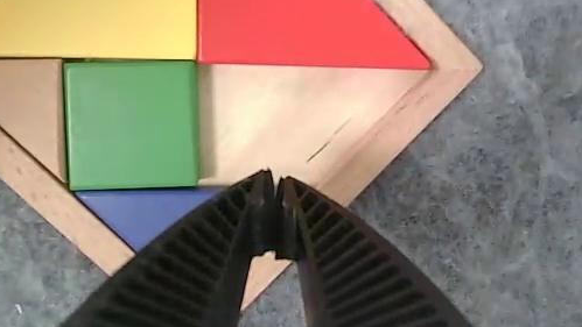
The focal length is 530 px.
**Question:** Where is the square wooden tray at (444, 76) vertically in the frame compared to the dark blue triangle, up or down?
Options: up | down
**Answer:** up

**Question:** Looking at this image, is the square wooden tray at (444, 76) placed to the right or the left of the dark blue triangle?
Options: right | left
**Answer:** right

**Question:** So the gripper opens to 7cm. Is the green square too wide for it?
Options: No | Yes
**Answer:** No

